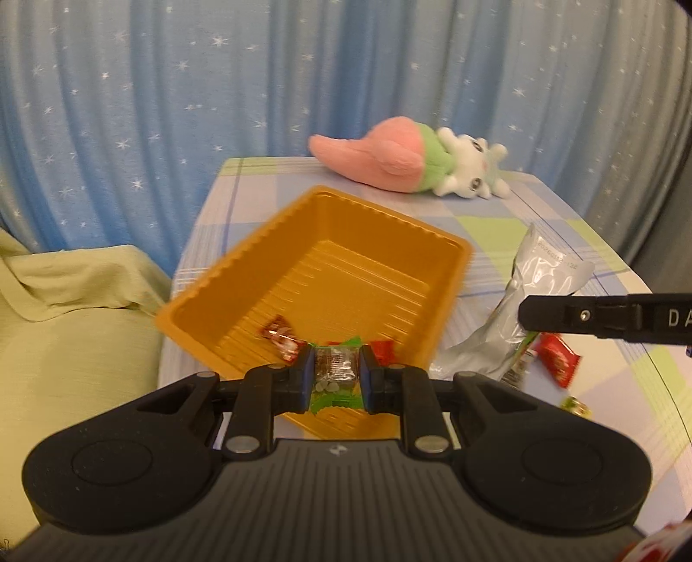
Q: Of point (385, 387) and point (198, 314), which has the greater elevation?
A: Point (385, 387)
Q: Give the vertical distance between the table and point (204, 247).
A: 0.0 cm
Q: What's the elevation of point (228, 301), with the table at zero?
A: 3.2 cm
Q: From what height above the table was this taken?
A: 26.6 cm
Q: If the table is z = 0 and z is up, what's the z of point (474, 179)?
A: 4.7 cm
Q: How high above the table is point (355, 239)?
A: 2.3 cm
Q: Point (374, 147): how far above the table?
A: 8.4 cm
